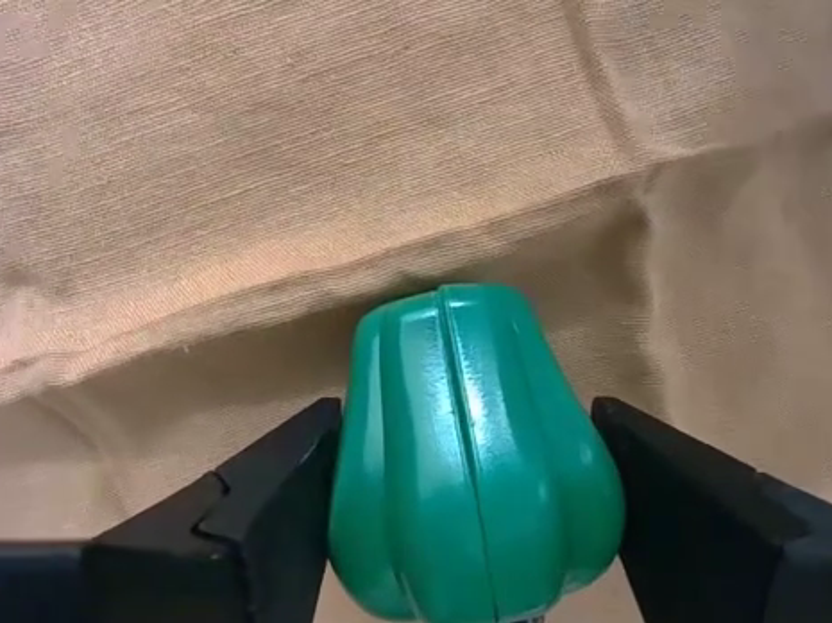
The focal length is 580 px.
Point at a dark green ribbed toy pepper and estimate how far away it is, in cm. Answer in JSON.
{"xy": [478, 511], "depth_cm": 8.1}
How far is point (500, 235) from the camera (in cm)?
10.7
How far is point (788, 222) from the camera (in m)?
0.11
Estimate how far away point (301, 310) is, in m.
0.11
